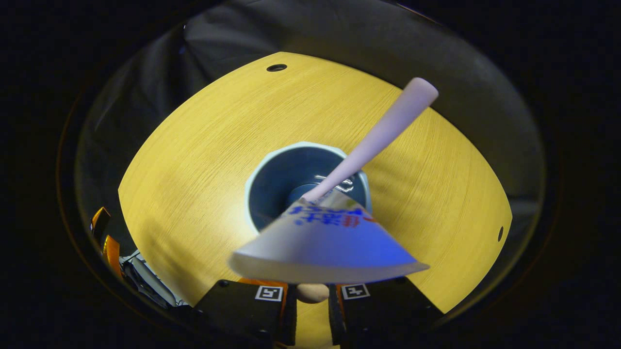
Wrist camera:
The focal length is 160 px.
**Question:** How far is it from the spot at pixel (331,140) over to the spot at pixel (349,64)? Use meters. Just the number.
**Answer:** 0.328

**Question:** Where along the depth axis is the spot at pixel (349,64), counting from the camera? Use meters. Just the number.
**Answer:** 0.320

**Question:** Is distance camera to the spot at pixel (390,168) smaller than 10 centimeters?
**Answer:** Nope.

